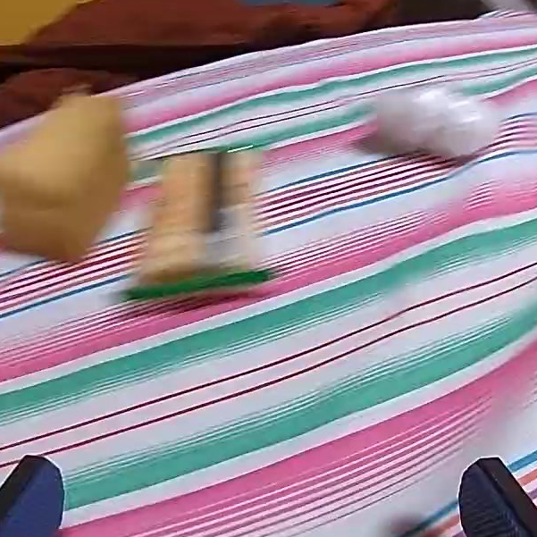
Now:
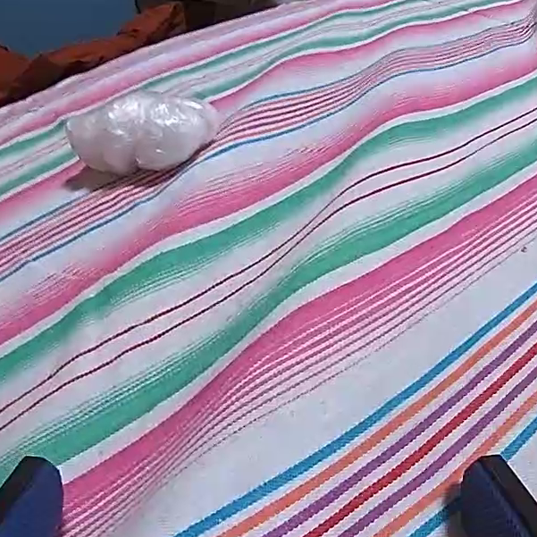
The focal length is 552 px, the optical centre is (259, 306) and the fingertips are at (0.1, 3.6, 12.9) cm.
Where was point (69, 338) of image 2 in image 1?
[405, 285]
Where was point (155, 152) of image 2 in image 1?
[450, 141]
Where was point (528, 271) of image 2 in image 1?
out of view
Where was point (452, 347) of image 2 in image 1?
out of view
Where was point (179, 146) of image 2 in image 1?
[469, 140]
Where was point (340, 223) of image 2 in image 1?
out of view
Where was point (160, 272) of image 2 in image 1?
[474, 249]
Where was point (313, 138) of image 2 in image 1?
out of view
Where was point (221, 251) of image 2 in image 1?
[518, 243]
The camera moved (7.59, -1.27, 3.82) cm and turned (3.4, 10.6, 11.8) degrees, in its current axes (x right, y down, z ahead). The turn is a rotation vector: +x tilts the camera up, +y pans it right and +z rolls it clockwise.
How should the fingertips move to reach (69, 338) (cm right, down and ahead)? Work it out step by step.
Same point in image 1: (405, 285)
Lens distortion: small
Without the rotation = (405, 285) rotated by (-3.4, -10.6, -11.8) degrees = (296, 300)
Parallax in x = 296 − 69 = 227 px
Pixels from centre = 296 − 259 = 37 px
Depth = (focal length × move right − pixels from centre × move ahead) ÷ parallax = (552 × 7.59 − 37 × 3.82) ÷ 227 = (4189.68 − 141.34) ÷ 227 = 4048.34 ÷ 227 = 17.8 cm
Right of the camera ≈ -6.4 cm
Down from the camera ≈ 1.1 cm
Offset = (right, down, depth) − fingertips = (-6.4, 1.1, 17.8) − (0.1, 3.6, 12.9) = (-6.5, -2.5, 4.9) cm
Would closing now pinch that exact spot? no
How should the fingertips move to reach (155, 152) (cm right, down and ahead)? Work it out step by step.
Same point in image 1: (450, 141)
Lens distortion: too large to triangulate
Estimated depth ≈ 23.1 cm
Right of the camera ≈ -4.5 cm
Down from the camera ≈ -6.7 cm
Offset = (right, down, depth) − fingertips = (-4.5, -6.7, 23.1) − (0.1, 3.6, 12.9) = (-4.6, -10.3, 10.2) cm
Would closing now pinch that exact spot? no
